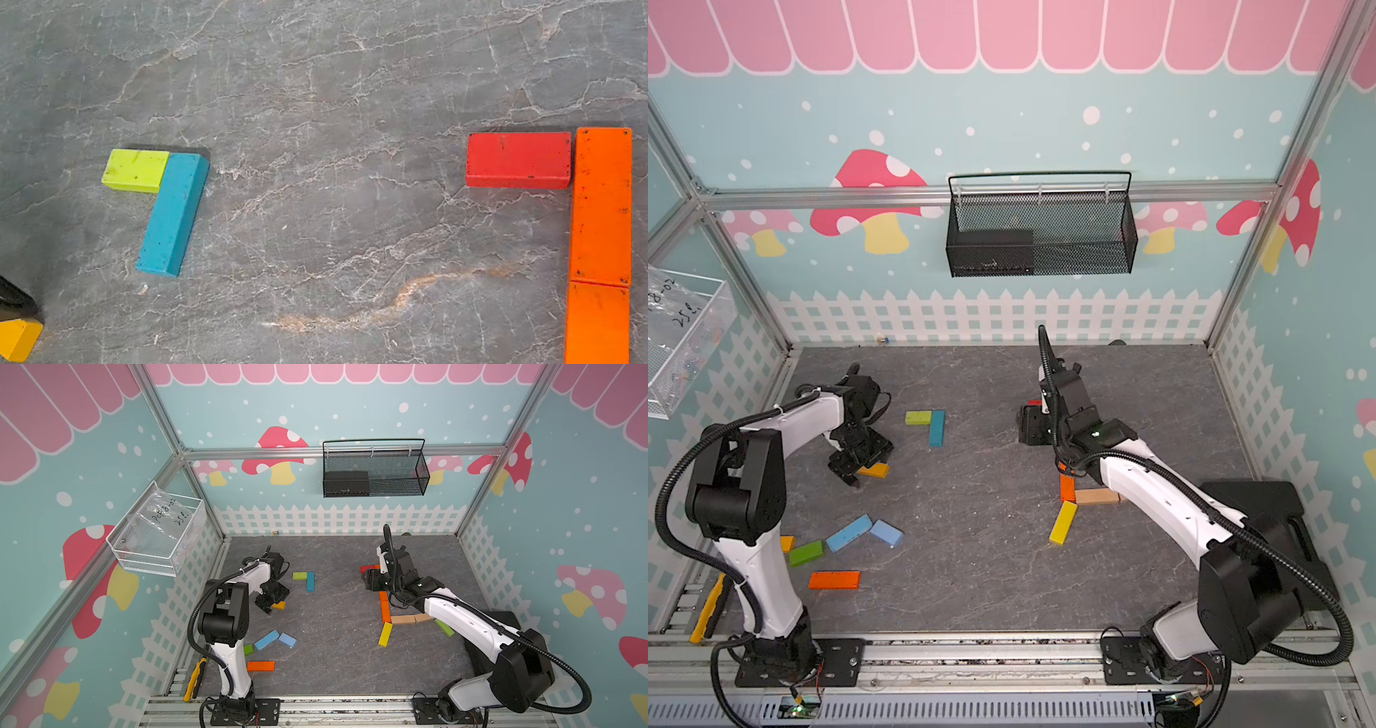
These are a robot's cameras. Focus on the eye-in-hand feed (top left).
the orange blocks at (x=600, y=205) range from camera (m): 0.258
